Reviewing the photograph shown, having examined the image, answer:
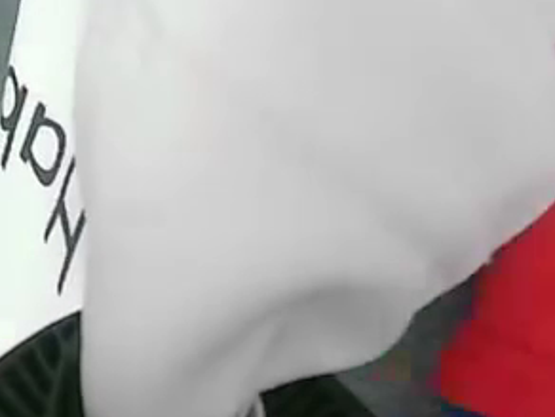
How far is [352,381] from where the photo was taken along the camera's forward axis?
252 millimetres

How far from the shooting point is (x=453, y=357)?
0.700 feet

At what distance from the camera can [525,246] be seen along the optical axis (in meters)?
0.21

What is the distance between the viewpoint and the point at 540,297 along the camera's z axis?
20.7 cm
